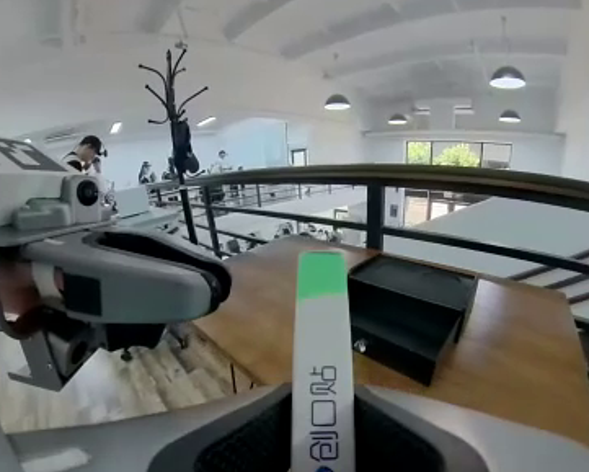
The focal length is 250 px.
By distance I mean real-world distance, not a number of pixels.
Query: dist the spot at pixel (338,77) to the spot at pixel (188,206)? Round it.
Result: Approximately 524 cm.
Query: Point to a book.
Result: No book in view, so I can't say.
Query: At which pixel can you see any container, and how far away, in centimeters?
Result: (411,314), 40 cm
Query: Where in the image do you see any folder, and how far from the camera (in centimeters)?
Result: I can't tell, because I don't see any folder.
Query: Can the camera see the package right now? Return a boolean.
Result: True
